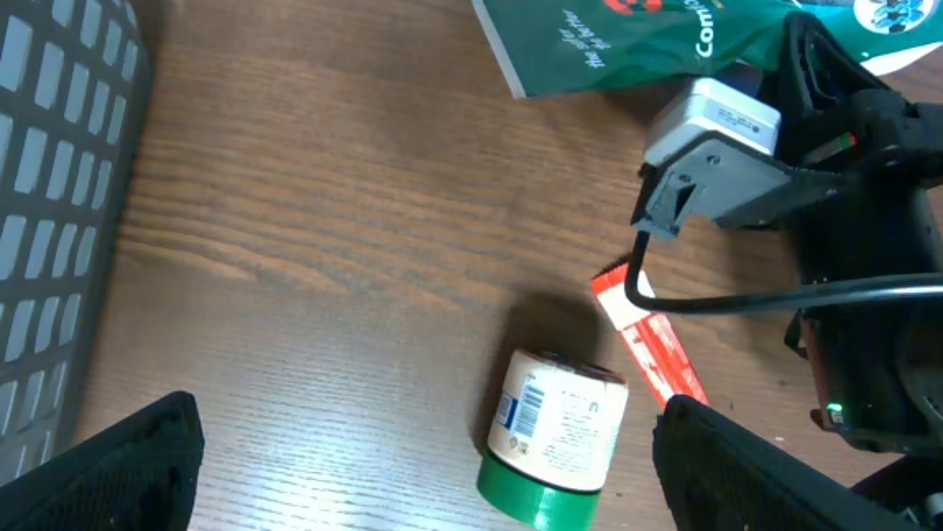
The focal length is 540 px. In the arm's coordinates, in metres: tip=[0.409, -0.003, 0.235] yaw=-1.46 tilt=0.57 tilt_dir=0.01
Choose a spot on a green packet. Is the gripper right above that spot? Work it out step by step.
Green packet: at (707, 2)
Going straight down, the gripper lands at: (395, 330)
Offset right in the image ≈ 0.149 m
Offset up in the image ≈ 0.169 m
Image right, in the arm's axes = (cos(yaw), sin(yaw)) = (cos(-1.46), sin(-1.46)) = (0.111, -0.994)
Image up, in the arm's axes = (-sin(yaw), cos(yaw)) = (0.994, 0.111)
Move = offset right × image right + offset up × image up = 0.149 × (0.111, -0.994) + 0.169 × (0.994, 0.111) = (0.185, -0.129) m
Goal = tip + move = (0.409, -0.003) + (0.185, -0.129) = (0.594, -0.132) m
Length of the move = √(0.185² + (-0.129)²) = 0.226 m
Lined up (within 0.02 m)? 0.226 ≥ 0.02, so no
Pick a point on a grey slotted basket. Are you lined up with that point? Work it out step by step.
Grey slotted basket: at (23, 64)
Going straight down, the gripper lands at: (395, 330)
Offset right in the image ≈ -0.147 m
Offset up in the image ≈ 0.108 m
Image right, in the arm's axes = (cos(yaw), sin(yaw)) = (cos(-1.46), sin(-1.46)) = (0.111, -0.994)
Image up, in the arm's axes = (-sin(yaw), cos(yaw)) = (0.994, 0.111)
Move = offset right × image right + offset up × image up = -0.147 × (0.111, -0.994) + 0.108 × (0.994, 0.111) = (0.091, 0.158) m
Goal = tip + move = (0.409, -0.003) + (0.091, 0.158) = (0.500, 0.155) m
Length of the move = √(0.091² + 0.158²) = 0.182 m
Lined up (within 0.02 m)? 0.182 ≥ 0.02, so no
